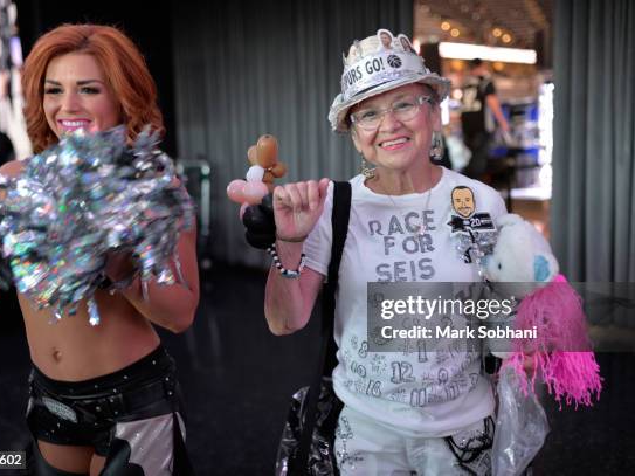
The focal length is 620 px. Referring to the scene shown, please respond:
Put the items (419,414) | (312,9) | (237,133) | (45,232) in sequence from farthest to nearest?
(237,133) → (312,9) → (419,414) → (45,232)

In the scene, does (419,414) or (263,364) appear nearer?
(419,414)

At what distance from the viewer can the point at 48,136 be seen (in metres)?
1.33

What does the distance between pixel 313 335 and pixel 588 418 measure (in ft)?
6.35

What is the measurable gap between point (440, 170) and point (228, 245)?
19.1 feet

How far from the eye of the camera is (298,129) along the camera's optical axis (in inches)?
234

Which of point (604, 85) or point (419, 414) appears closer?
point (419, 414)

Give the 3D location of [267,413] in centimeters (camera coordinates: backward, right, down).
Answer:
(-307, -25, 88)

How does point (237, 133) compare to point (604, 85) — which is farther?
point (237, 133)

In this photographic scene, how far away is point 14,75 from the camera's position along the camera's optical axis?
6325mm

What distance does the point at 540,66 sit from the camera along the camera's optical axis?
566 cm

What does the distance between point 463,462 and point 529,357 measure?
0.24 m

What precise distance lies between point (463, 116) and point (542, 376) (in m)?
5.32

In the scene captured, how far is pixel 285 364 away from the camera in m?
3.73

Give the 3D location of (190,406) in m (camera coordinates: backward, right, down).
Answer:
(-3.18, -0.66, 0.87)

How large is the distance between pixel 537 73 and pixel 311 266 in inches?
229

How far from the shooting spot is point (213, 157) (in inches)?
272

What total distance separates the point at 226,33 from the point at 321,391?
5.80m

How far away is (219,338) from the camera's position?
4301 mm

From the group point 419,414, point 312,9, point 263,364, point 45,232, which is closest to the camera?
point 45,232

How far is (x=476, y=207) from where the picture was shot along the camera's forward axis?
1.19 meters

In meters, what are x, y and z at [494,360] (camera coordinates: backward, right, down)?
(-1.21, 0.35, 0.24)

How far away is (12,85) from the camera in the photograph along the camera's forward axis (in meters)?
6.39
